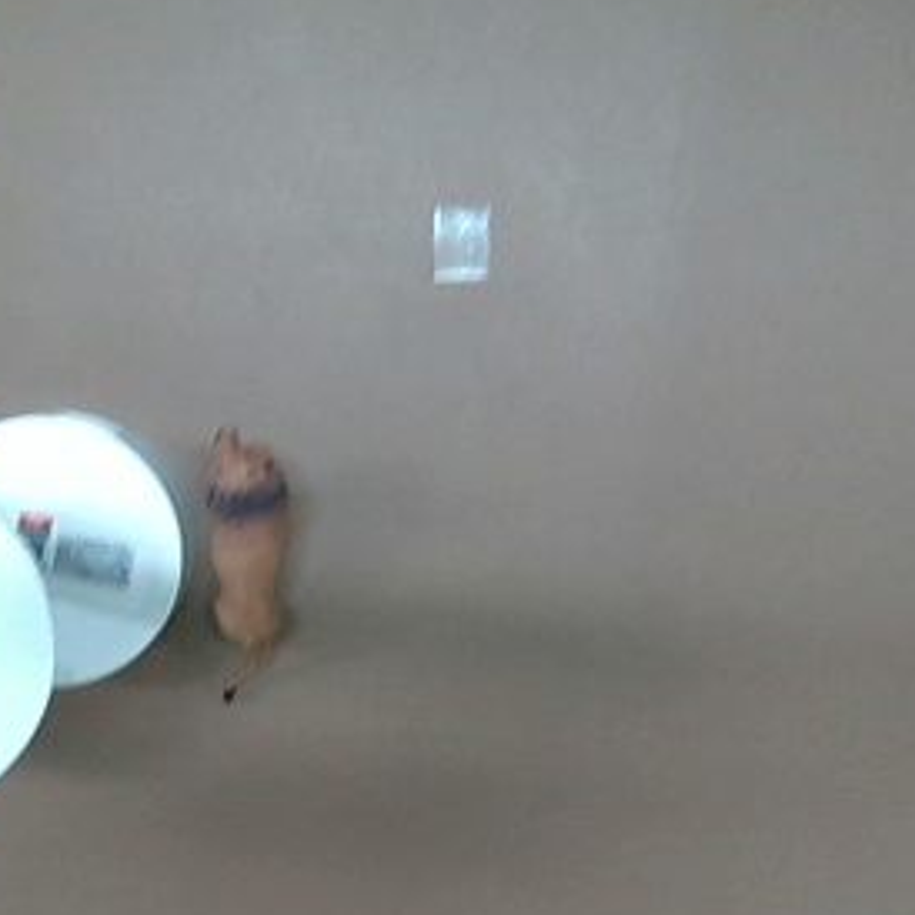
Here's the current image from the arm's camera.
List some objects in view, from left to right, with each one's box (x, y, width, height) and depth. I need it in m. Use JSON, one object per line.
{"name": "brown dog figurine", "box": [207, 427, 84, 278], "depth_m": 0.516}
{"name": "clear tape piece", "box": [434, 204, 57, 80], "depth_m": 0.567}

